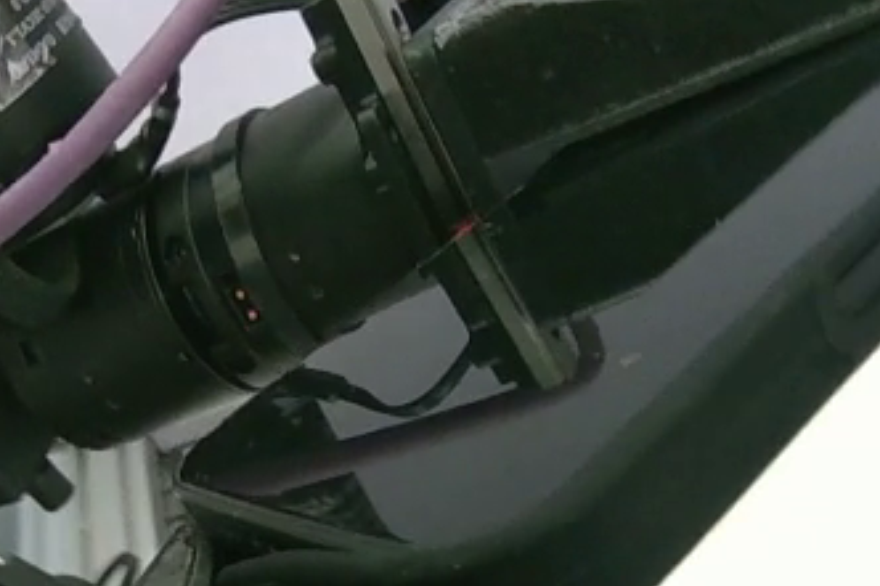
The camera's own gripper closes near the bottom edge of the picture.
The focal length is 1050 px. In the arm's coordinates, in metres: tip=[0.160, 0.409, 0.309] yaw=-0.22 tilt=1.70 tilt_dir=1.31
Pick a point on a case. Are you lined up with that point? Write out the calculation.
Case: at (727, 306)
Spot straight below the gripper: (276, 565)
Error right in the picture ≈ 0.058 m
Error up in the picture ≈ -0.020 m (measured in the arm's xy plane; from this camera angle, the point appears above the landing spot)
Picture right, in the arm's axes = (cos(yaw), sin(yaw)) = (cos(-0.22), sin(-0.22)) = (0.976, -0.218)
Picture up, in the arm's axes = (-sin(yaw), cos(yaw)) = (0.218, 0.976)
Move = error right × picture right + error up × picture up = 0.058 × (0.976, -0.218) + (-0.020) × (0.218, 0.976) = (0.052, -0.032) m
Target = tip + move = (0.160, 0.409) + (0.052, -0.032) = (0.212, 0.377) m
Length of the move = √(0.052² + (-0.032)²) = 0.061 m
Lined up (within 0.02 m)? 0.061 ≥ 0.02, so no
